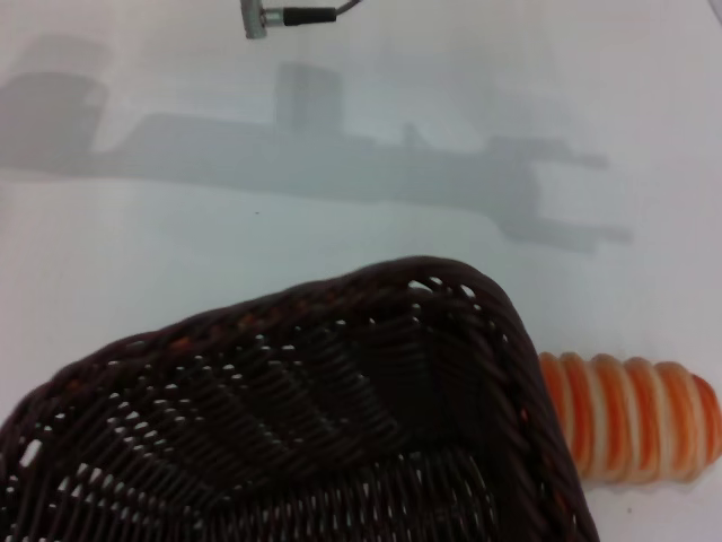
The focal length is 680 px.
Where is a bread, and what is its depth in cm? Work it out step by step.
Position in the image: (633, 418)
Edge pixels: (630, 359), (630, 483)
Size in the image = 483 − 359 = 124 px
Real size ≈ 5.9 cm
Distance = focal length × real size / size in the image = 680 × 5.9 / 124 = 32.4 cm
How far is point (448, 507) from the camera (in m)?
0.291
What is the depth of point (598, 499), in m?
0.336
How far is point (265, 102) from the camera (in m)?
0.461
